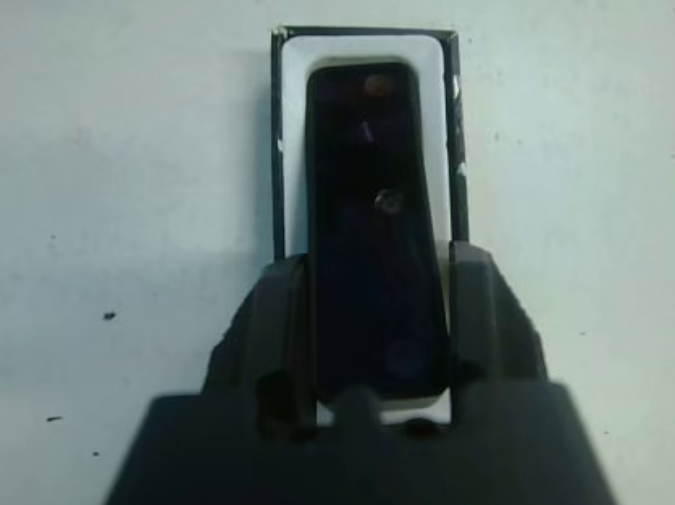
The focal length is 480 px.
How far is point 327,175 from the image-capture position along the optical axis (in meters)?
0.113

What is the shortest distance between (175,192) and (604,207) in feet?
0.432

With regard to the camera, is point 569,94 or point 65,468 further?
point 569,94

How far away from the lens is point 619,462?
137 mm

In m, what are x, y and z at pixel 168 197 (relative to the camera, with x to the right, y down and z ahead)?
(-0.047, -0.015, 0.138)

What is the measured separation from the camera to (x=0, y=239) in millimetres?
132

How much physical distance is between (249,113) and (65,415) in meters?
0.096

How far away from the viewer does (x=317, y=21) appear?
0.150 metres

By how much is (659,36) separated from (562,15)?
0.120ft

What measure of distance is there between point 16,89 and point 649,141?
192 millimetres

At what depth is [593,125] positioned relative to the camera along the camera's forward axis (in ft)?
0.505

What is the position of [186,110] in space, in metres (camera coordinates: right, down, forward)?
(-0.043, -0.040, 0.142)

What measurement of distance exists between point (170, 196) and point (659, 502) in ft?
0.567

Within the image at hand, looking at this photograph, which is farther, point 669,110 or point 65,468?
point 669,110

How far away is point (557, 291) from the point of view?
0.473ft

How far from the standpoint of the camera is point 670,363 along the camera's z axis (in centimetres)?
14.4

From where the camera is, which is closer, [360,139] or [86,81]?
[360,139]

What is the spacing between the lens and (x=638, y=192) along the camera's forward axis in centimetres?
15.2

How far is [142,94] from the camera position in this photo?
14.2cm

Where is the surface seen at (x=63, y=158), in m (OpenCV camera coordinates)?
(-0.074, -0.025, 0.137)

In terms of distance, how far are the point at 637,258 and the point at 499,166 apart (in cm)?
5.4
